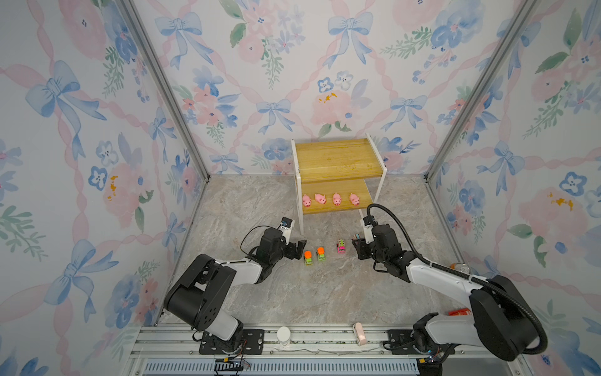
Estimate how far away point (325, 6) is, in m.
0.725
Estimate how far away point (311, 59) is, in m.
0.840
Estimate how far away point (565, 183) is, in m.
0.603
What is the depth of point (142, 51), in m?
0.773
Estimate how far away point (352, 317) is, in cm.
80.8
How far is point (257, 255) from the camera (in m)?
0.738
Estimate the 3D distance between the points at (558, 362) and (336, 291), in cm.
61.7
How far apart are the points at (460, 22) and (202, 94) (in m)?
0.933
